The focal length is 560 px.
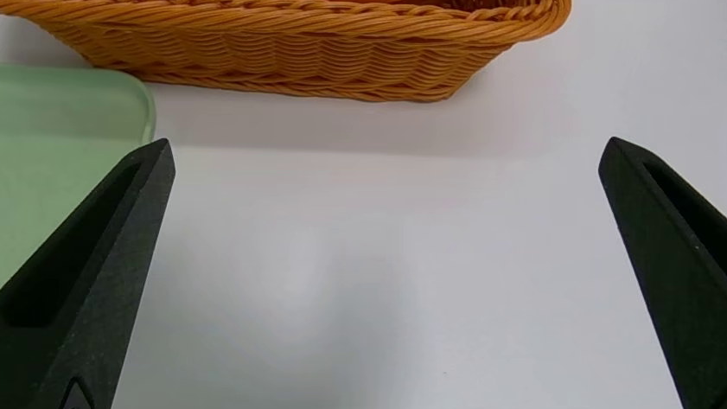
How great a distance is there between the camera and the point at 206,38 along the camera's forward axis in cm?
27.7

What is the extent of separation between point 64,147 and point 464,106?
0.237 metres

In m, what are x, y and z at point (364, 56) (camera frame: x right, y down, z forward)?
(0.000, -0.077, 0.292)

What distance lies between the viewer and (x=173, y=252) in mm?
276

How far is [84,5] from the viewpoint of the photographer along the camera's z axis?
0.790 ft

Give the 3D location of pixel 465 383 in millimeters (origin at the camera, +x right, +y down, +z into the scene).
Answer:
(45, 80, 256)

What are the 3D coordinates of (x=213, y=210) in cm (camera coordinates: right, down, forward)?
(-7.9, 0.3, 29.3)

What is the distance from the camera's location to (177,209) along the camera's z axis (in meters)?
0.291

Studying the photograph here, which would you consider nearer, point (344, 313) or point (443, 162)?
point (344, 313)

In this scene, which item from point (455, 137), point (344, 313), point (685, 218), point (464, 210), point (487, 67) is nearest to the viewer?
point (685, 218)

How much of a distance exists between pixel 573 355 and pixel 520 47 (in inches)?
8.66

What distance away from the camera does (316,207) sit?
0.302 m

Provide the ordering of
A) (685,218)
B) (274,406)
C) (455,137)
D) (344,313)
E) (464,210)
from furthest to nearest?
(455,137) > (464,210) > (344,313) > (274,406) > (685,218)

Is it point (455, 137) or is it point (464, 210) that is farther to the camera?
point (455, 137)

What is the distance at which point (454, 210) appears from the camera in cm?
31.0

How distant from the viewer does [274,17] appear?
24.9 cm

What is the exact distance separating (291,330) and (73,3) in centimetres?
17.7

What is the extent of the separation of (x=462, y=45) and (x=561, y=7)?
50mm

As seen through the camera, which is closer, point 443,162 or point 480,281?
point 480,281

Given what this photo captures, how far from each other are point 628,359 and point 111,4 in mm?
288

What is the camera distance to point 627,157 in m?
0.117

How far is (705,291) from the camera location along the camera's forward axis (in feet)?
0.295

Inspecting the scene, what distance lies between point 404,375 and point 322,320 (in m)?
0.045
